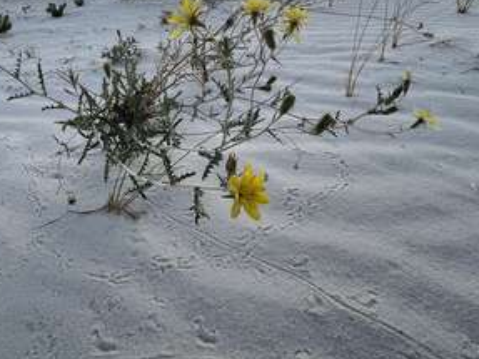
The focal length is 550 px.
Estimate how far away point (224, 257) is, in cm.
52.7
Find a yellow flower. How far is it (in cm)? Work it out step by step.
Pixel: (247, 192)
Endpoints: (247, 214), (249, 164)
Apparent size = sqrt((249 - 247)^2 + (214 - 164)^2) = 50 px
True size: about 4.4 cm
Depth = focal length * true size / apparent size = 550 * 4.4 / 50 = 48.4 cm
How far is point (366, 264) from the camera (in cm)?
50.8
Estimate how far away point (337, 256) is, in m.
0.52
